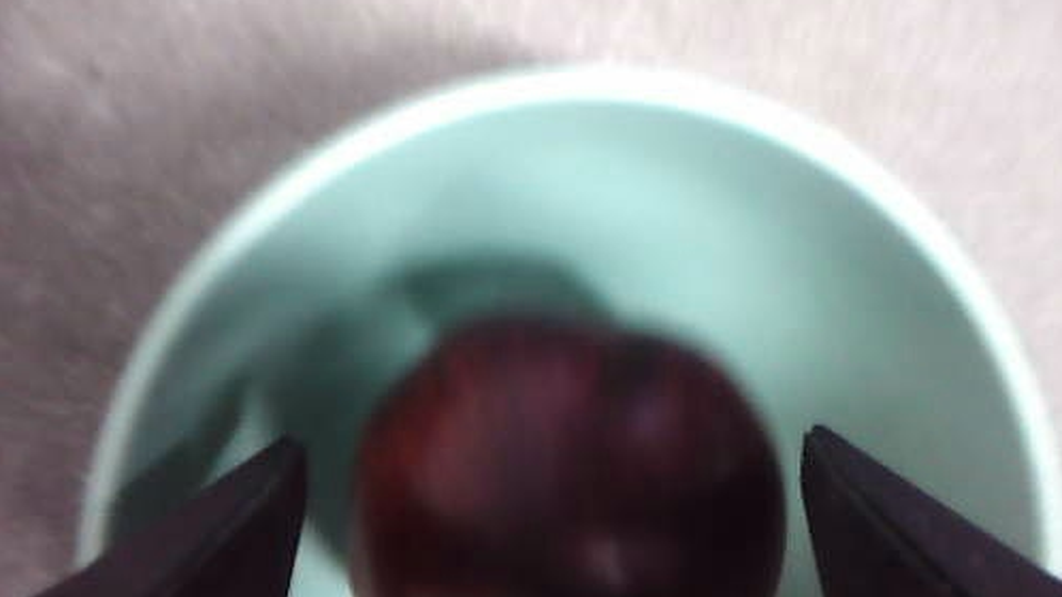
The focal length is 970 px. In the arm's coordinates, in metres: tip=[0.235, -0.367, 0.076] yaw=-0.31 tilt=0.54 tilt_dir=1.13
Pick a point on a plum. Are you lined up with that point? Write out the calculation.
Plum: at (574, 514)
Where the gripper would land: (565, 460)
Offset right in the picture ~ 0.001 m
Offset up in the picture ~ -0.006 m
Picture right, in the arm's axes = (cos(yaw), sin(yaw)) = (cos(-0.31), sin(-0.31)) = (0.952, -0.305)
Picture up, in the arm's axes = (-sin(yaw), cos(yaw)) = (0.305, 0.952)
Move = offset right * picture right + offset up * picture up = 0.001 * (0.952, -0.305) + (-0.006) * (0.305, 0.952) = (-0.001, -0.006) m
Goal = tip + move = (0.235, -0.367) + (-0.001, -0.006) = (0.234, -0.373) m
Distance to move = sqrt((-0.001)**2 + (-0.006)**2) = 0.006 m
Lined up (within 0.02 m)? 0.006 < 0.02, so yes
